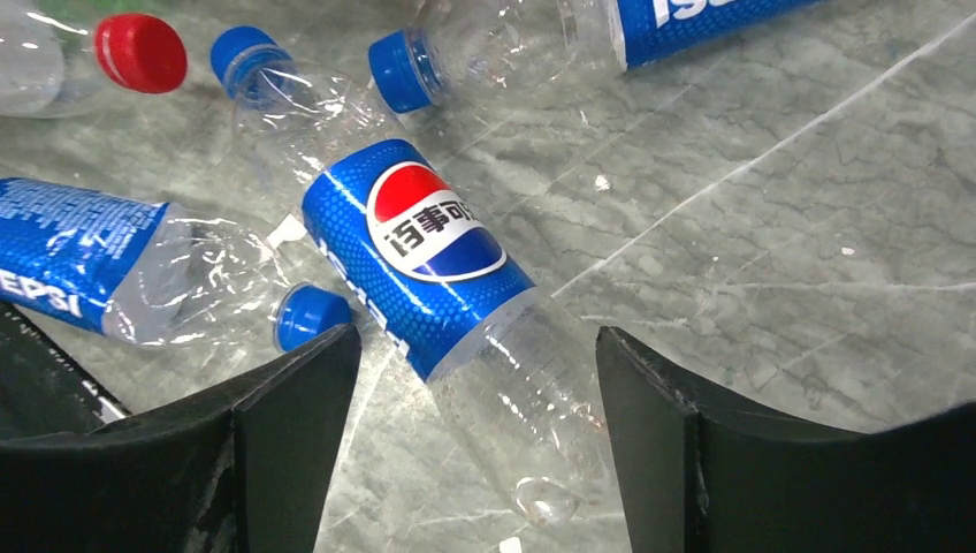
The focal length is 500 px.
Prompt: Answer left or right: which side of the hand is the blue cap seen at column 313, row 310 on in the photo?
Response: left

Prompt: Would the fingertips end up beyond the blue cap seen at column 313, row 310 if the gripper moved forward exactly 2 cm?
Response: no

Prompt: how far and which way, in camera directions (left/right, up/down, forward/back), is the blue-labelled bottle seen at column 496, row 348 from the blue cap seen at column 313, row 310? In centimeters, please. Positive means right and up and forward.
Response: (7.6, -0.9, -4.6)

